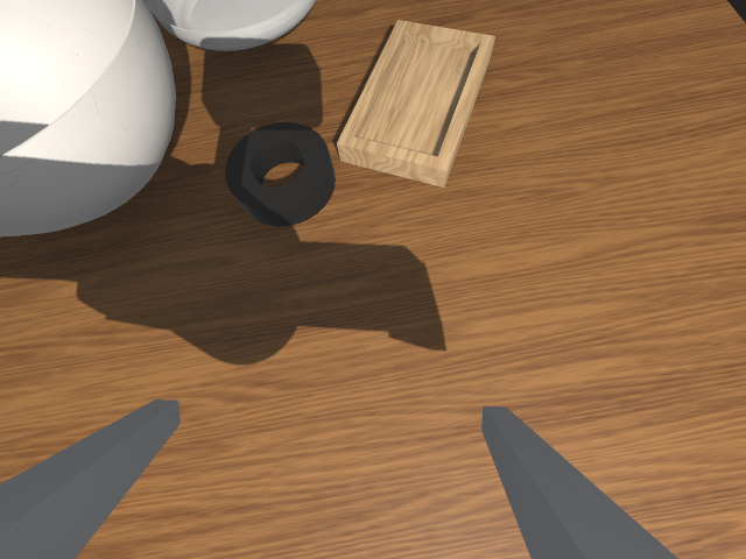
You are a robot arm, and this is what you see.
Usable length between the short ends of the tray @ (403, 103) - 9.6 centimetres
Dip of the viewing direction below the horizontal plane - 68°
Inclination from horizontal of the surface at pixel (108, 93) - 89°
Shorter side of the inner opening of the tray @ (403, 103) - 5.2 centimetres
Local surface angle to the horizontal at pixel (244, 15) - 0°
